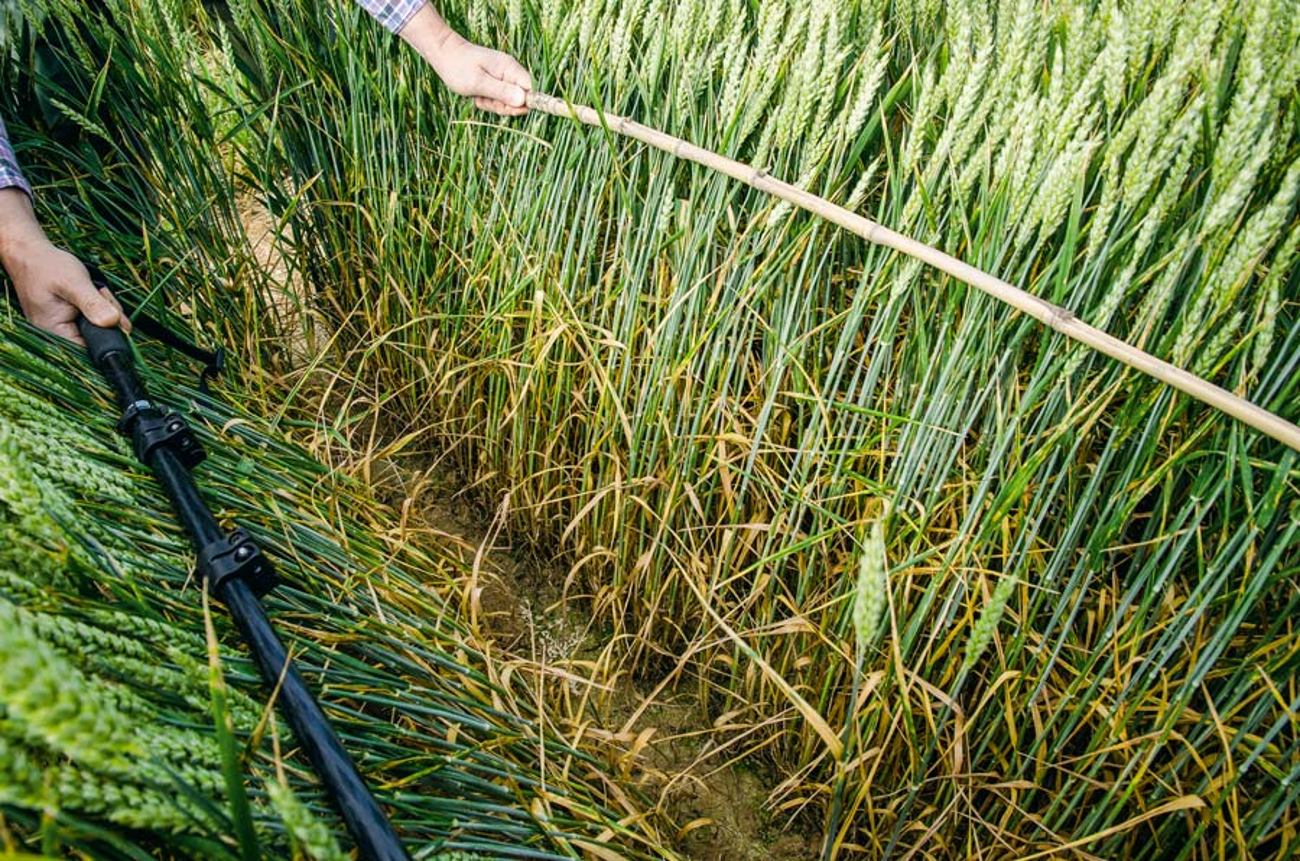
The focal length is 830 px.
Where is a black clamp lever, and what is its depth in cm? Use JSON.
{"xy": [236, 564], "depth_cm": 47.3}
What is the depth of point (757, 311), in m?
0.690
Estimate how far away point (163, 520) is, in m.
0.525
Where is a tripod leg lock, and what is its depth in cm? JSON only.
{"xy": [161, 434], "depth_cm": 54.7}
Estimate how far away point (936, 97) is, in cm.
53.4
